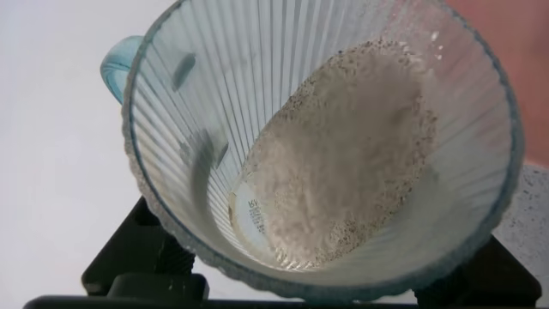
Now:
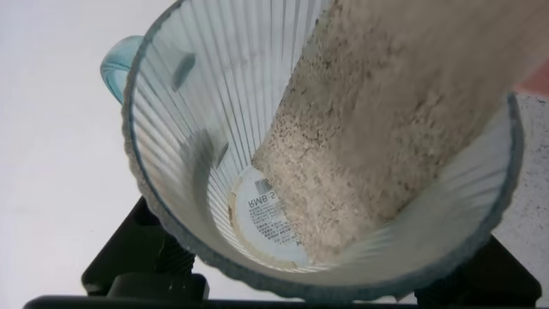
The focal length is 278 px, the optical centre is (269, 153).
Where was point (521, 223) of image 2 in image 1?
hidden
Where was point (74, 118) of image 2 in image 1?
[43, 106]
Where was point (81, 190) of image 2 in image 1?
[33, 185]
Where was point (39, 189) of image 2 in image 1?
out of view
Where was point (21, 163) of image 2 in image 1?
out of view
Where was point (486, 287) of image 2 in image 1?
on the gripper
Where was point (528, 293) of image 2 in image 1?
on the gripper
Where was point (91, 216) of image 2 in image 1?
[39, 217]
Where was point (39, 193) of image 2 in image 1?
out of view
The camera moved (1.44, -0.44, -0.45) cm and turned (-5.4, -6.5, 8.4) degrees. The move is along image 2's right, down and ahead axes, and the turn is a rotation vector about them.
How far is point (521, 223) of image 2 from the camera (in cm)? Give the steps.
In image 1: hidden, so can't triangulate
Depth ≈ 27.8 cm
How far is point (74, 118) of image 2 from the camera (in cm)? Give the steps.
In image 1: (43, 106)
Lens distortion: small
Corrected for the turn = (43, 106) rotated by (5.4, 6.5, -8.4) degrees = (83, 113)
Parallax in x = 83 − 74 = 9 px, too small to triangulate
Depth ≈ 34.8 cm
